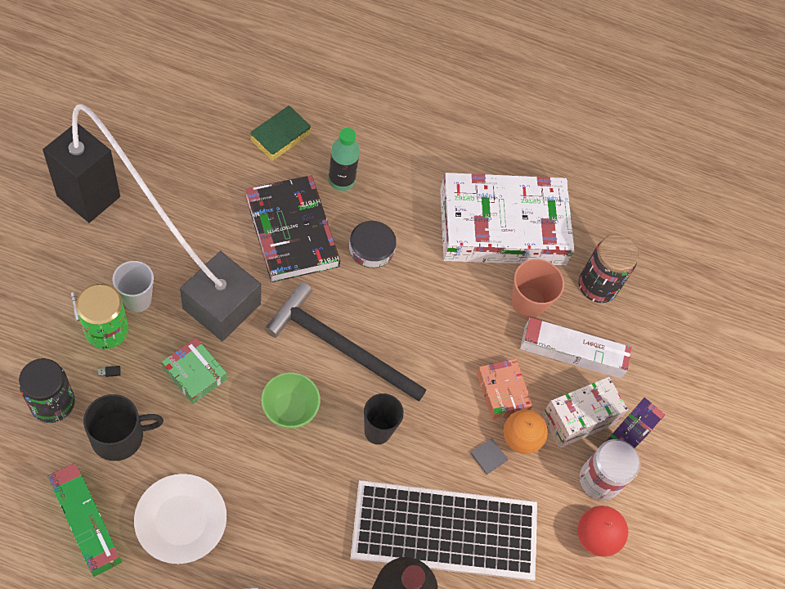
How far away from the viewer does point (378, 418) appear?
1859 millimetres

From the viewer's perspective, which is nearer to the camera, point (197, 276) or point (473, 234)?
point (197, 276)

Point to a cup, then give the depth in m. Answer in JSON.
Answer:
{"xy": [134, 285], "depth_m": 1.912}

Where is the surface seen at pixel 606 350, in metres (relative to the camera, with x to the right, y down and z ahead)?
(0.380, 0.099, 1.934)

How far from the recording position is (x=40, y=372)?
171.9cm

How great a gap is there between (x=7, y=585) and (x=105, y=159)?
2.347 ft

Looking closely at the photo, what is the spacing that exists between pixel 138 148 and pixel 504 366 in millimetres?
799

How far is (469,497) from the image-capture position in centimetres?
181.0

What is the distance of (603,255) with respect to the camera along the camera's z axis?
191.0 cm

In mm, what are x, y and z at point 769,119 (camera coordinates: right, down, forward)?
(784, -364, 2263)

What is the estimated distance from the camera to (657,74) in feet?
7.488

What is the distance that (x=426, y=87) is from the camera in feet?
7.209

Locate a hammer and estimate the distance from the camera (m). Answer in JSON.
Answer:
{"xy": [338, 341], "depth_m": 1.899}

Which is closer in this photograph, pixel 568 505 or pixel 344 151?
pixel 568 505

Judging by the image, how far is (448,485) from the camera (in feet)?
6.005

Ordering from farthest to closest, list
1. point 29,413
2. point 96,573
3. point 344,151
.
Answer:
point 344,151, point 29,413, point 96,573

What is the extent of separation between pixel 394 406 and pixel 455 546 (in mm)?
247

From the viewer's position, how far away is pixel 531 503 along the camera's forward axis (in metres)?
1.818

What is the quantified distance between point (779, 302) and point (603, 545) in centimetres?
63.8
